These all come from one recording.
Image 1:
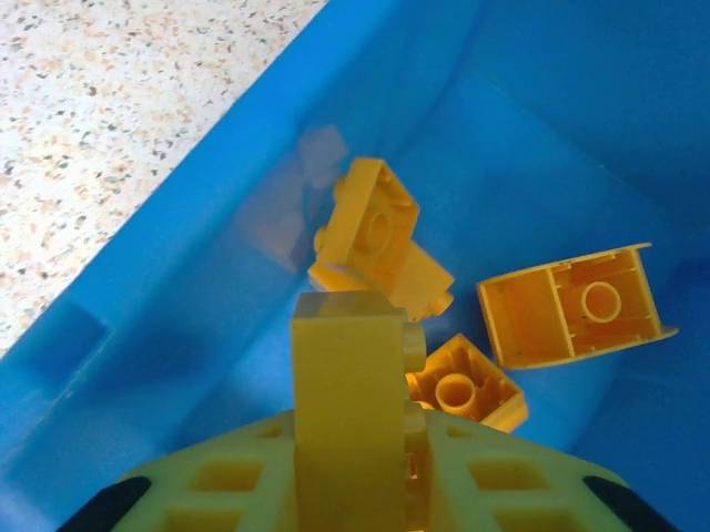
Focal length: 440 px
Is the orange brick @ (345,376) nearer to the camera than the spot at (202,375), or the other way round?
the orange brick @ (345,376)
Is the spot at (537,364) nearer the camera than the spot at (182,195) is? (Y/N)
N
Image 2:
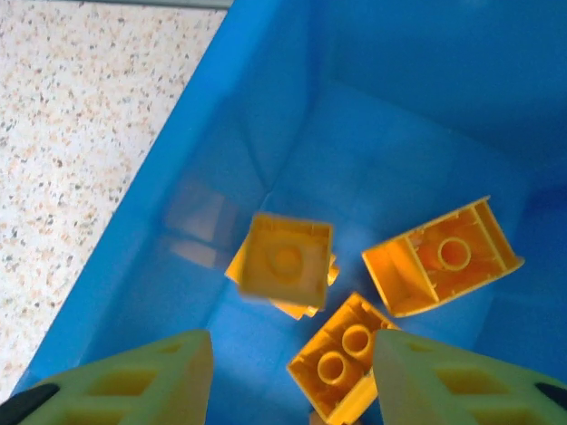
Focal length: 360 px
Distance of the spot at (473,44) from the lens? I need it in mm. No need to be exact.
132 mm
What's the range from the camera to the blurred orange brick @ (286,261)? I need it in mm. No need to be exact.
154 mm
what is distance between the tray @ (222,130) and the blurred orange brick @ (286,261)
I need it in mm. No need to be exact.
72 mm
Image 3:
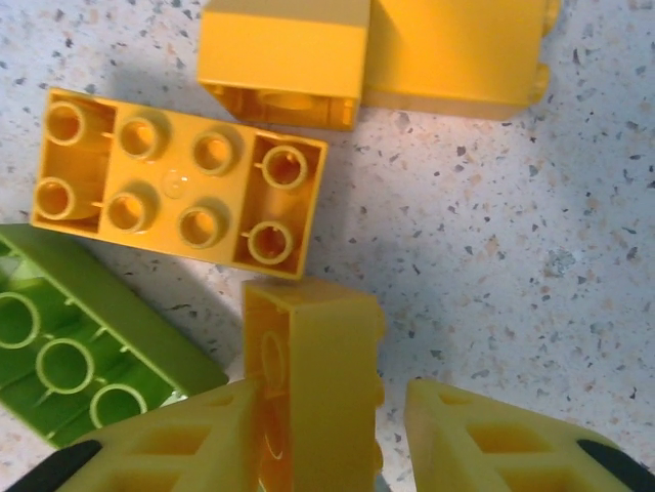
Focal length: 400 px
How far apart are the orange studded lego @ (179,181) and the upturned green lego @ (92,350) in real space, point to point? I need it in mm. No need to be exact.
43 mm
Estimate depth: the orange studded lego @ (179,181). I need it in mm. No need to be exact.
88 mm
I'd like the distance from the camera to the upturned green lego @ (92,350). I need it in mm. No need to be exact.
91 mm
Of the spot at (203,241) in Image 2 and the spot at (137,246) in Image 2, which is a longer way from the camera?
the spot at (203,241) in Image 2
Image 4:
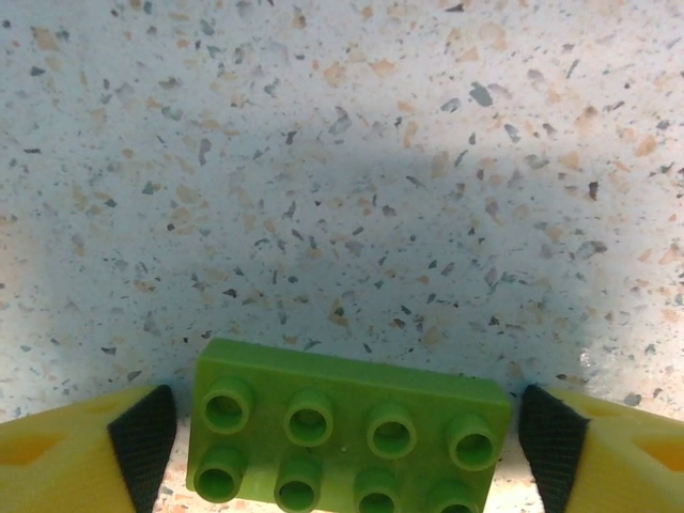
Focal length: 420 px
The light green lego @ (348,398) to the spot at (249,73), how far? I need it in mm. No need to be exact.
66 mm
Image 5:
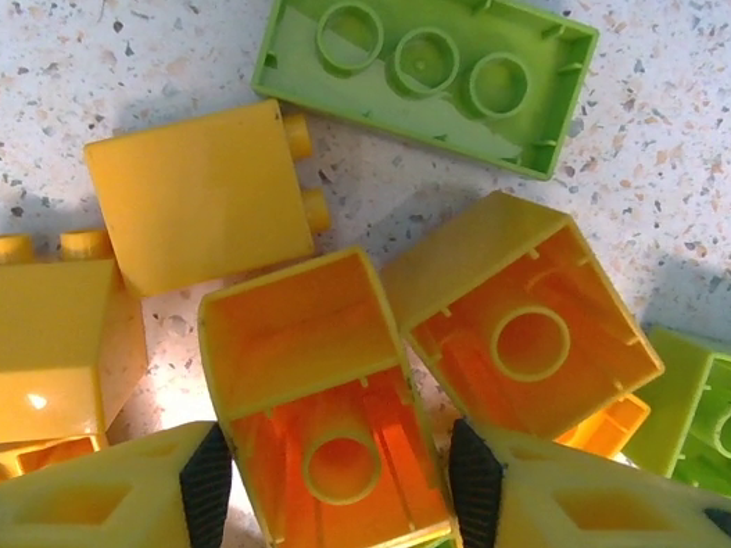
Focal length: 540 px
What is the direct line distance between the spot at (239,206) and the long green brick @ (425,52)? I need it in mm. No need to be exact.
49 mm
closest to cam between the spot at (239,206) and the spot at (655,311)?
the spot at (239,206)
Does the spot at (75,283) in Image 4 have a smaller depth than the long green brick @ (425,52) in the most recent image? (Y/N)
Y
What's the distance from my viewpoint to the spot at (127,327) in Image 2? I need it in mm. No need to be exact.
98 mm
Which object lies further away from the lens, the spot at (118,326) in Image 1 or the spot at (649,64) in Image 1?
the spot at (649,64) in Image 1
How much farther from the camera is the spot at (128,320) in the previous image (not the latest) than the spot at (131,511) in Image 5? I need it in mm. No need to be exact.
27 mm
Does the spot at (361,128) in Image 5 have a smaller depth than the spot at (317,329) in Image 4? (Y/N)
N
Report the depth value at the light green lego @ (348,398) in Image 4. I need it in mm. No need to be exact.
82 mm
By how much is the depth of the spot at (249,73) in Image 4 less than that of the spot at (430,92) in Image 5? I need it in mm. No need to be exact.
33 mm
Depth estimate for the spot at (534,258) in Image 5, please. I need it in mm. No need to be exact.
97 mm
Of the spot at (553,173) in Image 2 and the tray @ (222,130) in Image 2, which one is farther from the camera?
the spot at (553,173) in Image 2
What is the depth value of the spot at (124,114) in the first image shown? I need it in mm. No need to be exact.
182 mm
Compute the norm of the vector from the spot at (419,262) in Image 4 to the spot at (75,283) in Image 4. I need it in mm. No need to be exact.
73 mm
